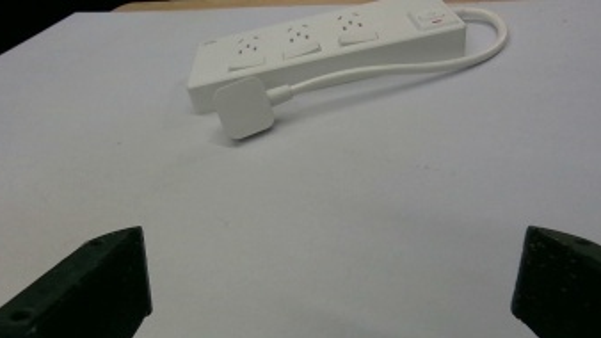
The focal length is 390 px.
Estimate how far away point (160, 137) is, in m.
0.301
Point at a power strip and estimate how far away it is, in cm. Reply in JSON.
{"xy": [384, 31], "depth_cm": 29.6}
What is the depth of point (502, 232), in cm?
17.8
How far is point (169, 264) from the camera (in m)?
0.208
